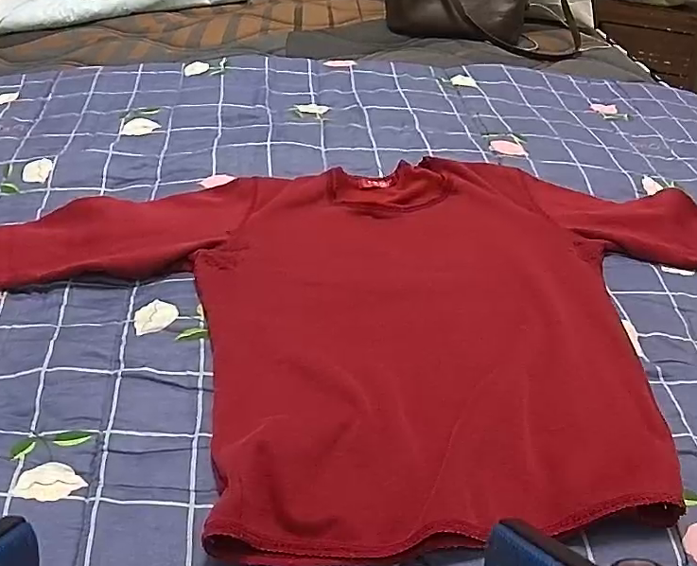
closest between the spot at pixel (529, 356) and the spot at pixel (61, 229): the spot at pixel (529, 356)
the spot at pixel (215, 160)/the spot at pixel (175, 269) closer to camera: the spot at pixel (175, 269)
point-to-point distance the spot at pixel (529, 356)–the spot at pixel (250, 281): 26 centimeters
the spot at pixel (250, 281) depth (from camera): 65 centimeters
the spot at pixel (614, 280) observed depth: 69 centimeters
